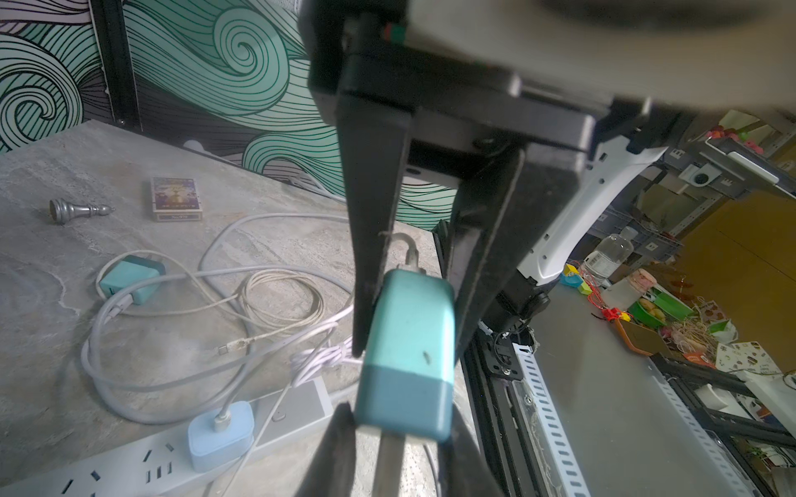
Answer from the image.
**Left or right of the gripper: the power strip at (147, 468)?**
Left, as far as I can tell.

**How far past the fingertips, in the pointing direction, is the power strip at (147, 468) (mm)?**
61 millimetres from the fingertips.

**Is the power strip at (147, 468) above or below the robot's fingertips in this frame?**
In the frame, the power strip at (147, 468) is below the robot's fingertips.

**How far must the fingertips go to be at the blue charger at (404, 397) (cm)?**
It measures 2 centimetres.

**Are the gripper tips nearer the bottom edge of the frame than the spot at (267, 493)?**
No.

